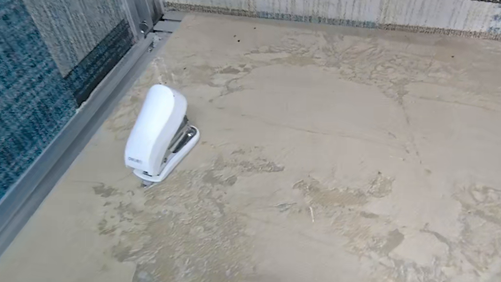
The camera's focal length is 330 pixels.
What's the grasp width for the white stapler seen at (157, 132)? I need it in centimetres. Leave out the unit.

4.5

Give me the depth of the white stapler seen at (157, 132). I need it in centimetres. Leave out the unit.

21.9

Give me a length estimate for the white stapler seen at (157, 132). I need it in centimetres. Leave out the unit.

6.4

